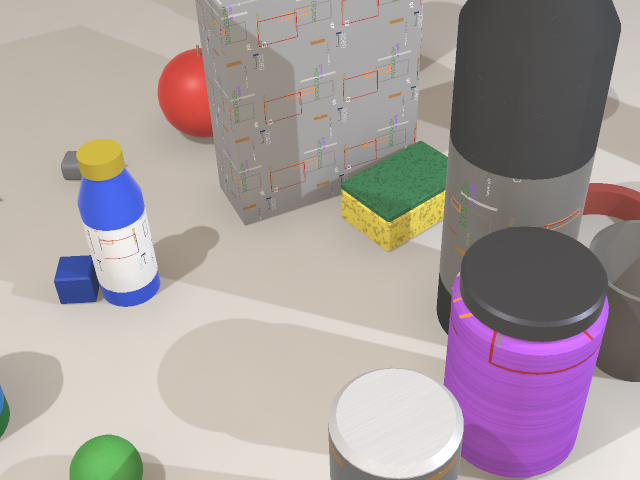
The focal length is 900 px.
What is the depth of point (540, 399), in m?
0.49
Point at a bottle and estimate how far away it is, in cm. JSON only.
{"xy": [116, 225], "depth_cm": 61.9}
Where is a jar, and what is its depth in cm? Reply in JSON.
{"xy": [524, 347], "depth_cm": 47.1}
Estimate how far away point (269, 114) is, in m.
0.68
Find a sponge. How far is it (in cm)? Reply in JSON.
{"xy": [397, 195], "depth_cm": 70.0}
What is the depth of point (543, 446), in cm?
52.5
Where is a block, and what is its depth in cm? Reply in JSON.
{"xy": [76, 280], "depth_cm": 65.7}
